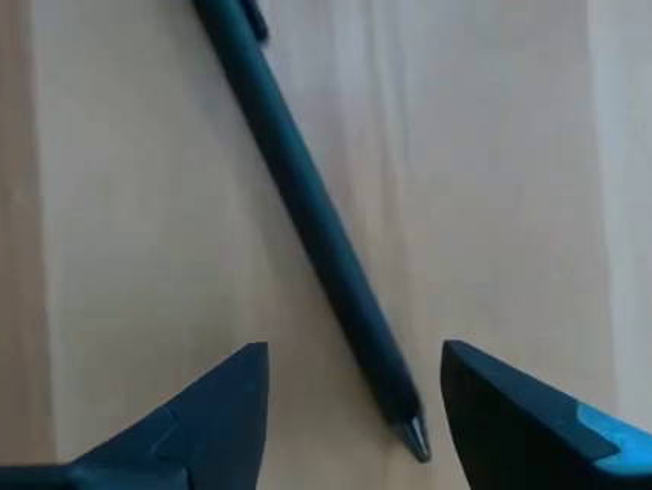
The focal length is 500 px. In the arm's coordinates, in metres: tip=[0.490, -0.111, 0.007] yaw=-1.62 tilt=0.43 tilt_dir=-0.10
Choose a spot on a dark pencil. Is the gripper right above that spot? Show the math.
Dark pencil: at (234, 25)
Spot straight below the gripper: (359, 358)
Gap right in the picture ~ -0.029 m
Gap up in the picture ~ 0.076 m
Picture right, in the arm's axes = (cos(yaw), sin(yaw)) = (cos(-1.62), sin(-1.62)) = (-0.049, -0.999)
Picture up, in the arm's axes = (-sin(yaw), cos(yaw)) = (0.999, -0.049)
Move = gap right * picture right + gap up * picture up = -0.029 * (-0.049, -0.999) + 0.076 * (0.999, -0.049) = (0.077, 0.025) m
Goal = tip + move = (0.490, -0.111) + (0.077, 0.025) = (0.567, -0.086) m
Length of the move = sqrt(0.077**2 + 0.025**2) = 0.081 m
Lined up (within 0.02 m)? 0.081 >= 0.02, so no
